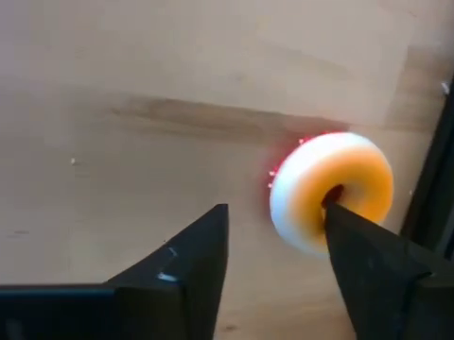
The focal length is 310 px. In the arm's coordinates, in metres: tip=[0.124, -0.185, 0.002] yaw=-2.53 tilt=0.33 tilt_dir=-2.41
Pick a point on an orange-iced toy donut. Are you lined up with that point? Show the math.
Orange-iced toy donut: at (337, 165)
Spot straight below the gripper: (280, 215)
Error right in the image ~ 0.020 m
Error up in the image ~ 0.019 m
Image right, in the arm's axes = (cos(yaw), sin(yaw)) = (cos(-2.53), sin(-2.53)) = (-0.819, -0.574)
Image up, in the arm's axes = (-sin(yaw), cos(yaw)) = (0.574, -0.819)
Move = error right * image right + error up * image up = 0.020 * (-0.819, -0.574) + 0.019 * (0.574, -0.819) = (-0.005, -0.027) m
Goal = tip + move = (0.124, -0.185) + (-0.005, -0.027) = (0.119, -0.212) m
Distance to move = sqrt((-0.005)**2 + (-0.027)**2) = 0.027 m
Lined up (within 0.02 m)? 0.027 >= 0.02, so no
